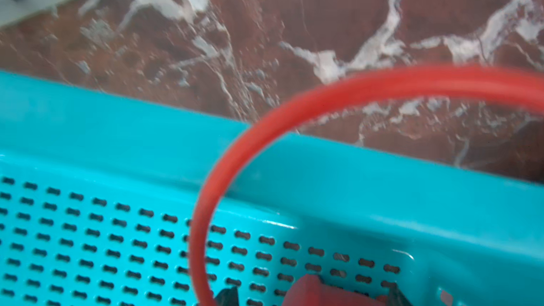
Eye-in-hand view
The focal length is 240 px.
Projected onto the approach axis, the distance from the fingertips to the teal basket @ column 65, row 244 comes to 41 mm.
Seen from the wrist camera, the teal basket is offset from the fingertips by 142 mm to the left.
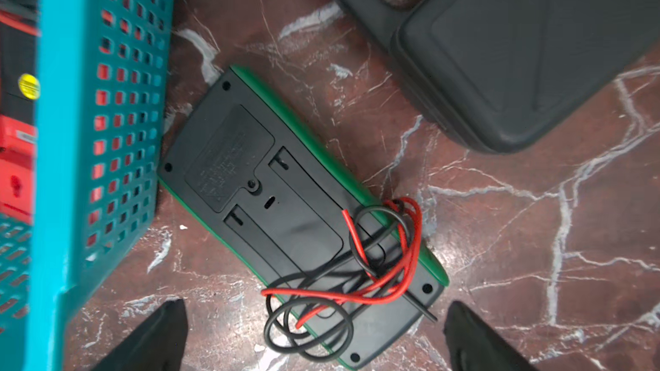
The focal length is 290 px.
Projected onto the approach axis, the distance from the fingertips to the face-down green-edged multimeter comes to 84 mm.
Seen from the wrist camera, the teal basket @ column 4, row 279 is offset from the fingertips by 173 mm to the left.
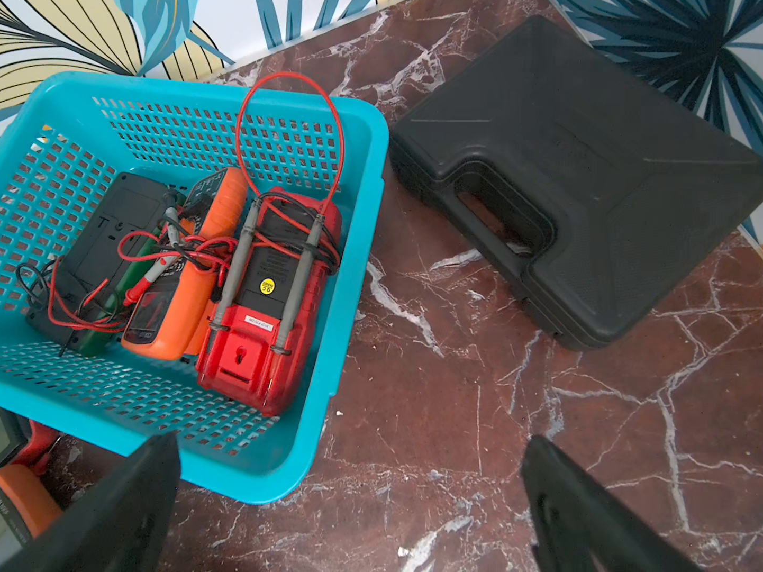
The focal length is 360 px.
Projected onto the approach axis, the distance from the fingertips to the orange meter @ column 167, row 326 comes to 159 mm.
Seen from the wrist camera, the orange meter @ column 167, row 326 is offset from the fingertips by 138 mm to the left.
